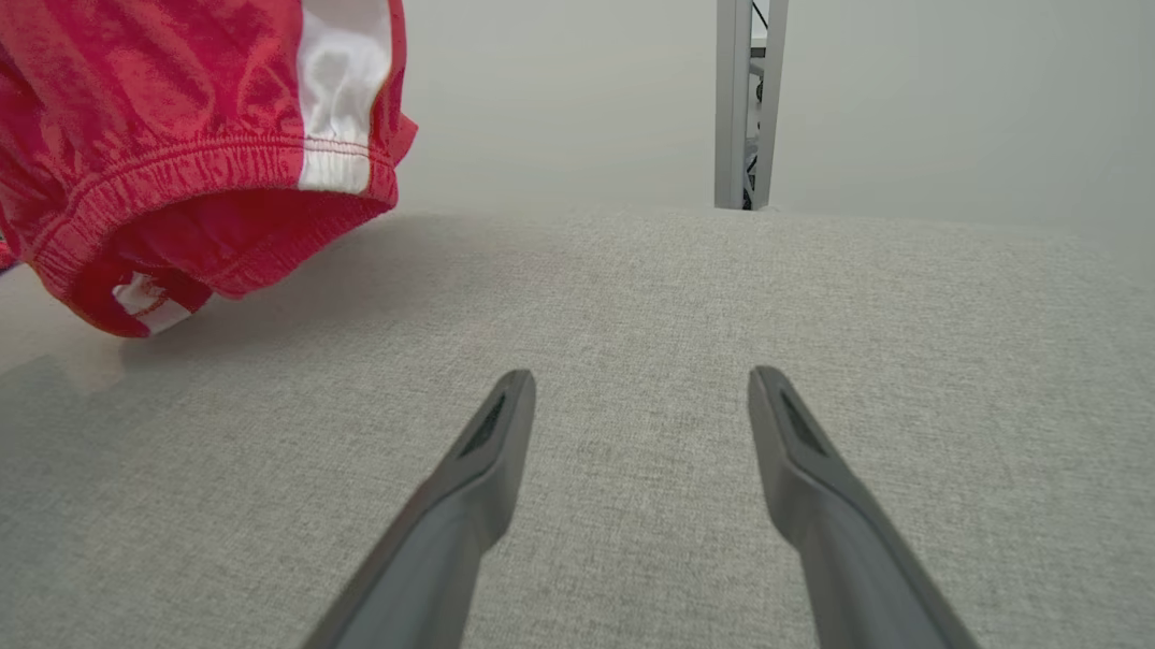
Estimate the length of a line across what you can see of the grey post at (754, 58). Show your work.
Actual size ≈ 6.9 cm
Opposite edges: (716, 58), (782, 59)
Size in the image = √((782 − 716)² + (59 − 58)²) = 66 px
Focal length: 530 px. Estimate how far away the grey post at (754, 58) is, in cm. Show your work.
Distance = focal length × actual size / size in the image = 530 × 6.9 / 66 = 55.4 cm
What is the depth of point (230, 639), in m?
0.14
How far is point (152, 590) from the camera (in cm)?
14.9
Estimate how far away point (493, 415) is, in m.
0.09
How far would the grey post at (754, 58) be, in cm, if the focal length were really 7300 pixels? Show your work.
Distance = focal length × actual size / size in the image = 7300 × 6.9 / 66 = 763.2 cm
